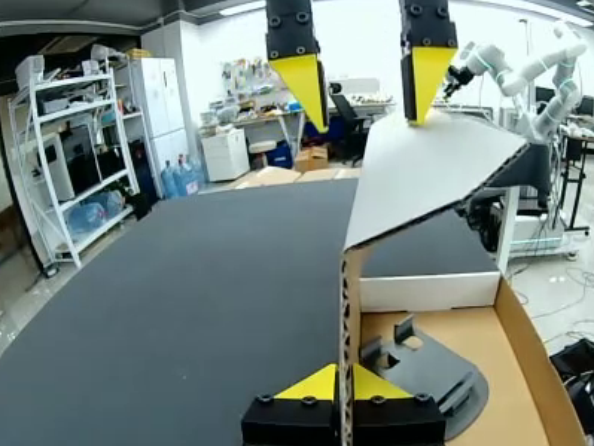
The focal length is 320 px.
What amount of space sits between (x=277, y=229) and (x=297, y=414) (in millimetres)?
431

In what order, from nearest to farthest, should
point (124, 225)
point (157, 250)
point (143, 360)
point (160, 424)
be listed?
1. point (160, 424)
2. point (143, 360)
3. point (157, 250)
4. point (124, 225)

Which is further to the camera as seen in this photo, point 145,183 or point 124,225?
point 145,183

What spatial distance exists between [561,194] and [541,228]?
2.036 ft

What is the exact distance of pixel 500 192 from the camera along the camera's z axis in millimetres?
1529

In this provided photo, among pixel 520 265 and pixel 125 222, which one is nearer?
pixel 520 265

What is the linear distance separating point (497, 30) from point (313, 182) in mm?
5022

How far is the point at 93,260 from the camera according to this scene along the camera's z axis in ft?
1.744

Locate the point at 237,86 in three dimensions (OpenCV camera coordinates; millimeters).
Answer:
(-1020, -2220, 4750)

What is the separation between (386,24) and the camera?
3929mm

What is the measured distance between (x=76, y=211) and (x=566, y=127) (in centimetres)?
418.0

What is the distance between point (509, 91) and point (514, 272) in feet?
3.256

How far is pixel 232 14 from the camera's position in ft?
13.954

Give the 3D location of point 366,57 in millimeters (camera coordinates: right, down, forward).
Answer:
(955, -2528, 4193)

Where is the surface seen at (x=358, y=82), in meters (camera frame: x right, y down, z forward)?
(0.836, -2.113, 4.295)

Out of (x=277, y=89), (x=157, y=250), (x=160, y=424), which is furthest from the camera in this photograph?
(x=277, y=89)

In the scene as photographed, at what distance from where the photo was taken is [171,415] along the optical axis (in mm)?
206

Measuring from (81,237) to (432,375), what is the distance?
134.77 inches

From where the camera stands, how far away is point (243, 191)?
0.745 meters

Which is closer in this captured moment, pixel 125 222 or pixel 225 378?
pixel 225 378

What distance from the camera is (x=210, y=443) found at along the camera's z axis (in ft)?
0.592

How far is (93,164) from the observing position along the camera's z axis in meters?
2.808

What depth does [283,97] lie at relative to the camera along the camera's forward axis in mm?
4681
